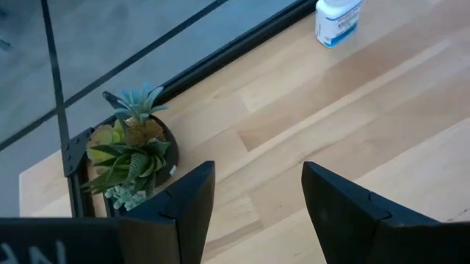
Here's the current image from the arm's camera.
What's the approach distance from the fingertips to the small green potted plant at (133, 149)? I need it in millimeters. 136 millimeters
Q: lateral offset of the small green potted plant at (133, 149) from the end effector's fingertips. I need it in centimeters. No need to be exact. 12 centimeters left
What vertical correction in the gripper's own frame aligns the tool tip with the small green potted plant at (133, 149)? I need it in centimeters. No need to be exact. 5 centimeters down
